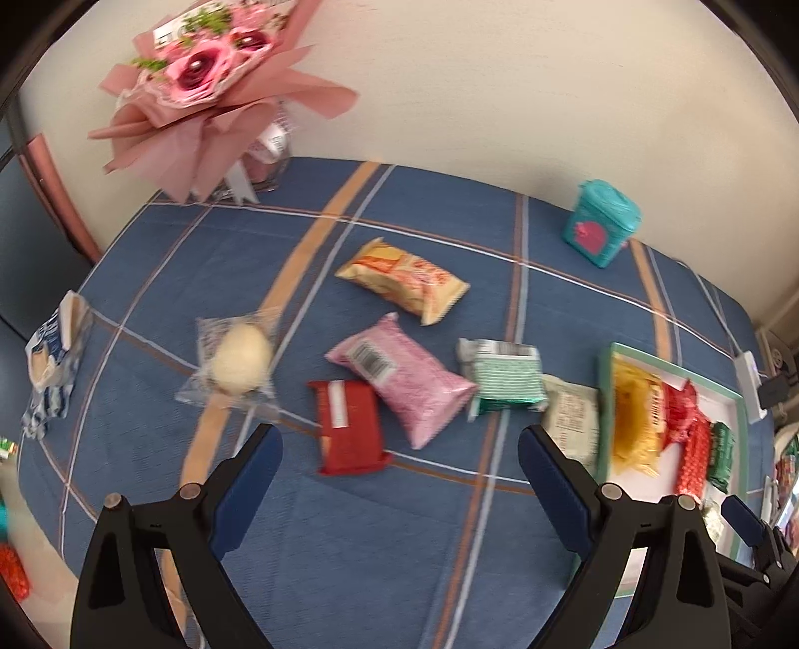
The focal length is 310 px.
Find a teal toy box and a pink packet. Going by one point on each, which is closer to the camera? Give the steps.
Teal toy box: pixel (600, 226), depth: about 28.3 cm
Pink packet: pixel (425, 395), depth: about 20.3 cm
Compare the depths: 20.3 < 28.3
Answer: pink packet
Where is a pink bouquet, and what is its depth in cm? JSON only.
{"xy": [209, 113], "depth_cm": 21.4}
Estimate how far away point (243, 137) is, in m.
0.221
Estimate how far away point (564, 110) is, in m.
0.262
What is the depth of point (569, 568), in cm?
17.0
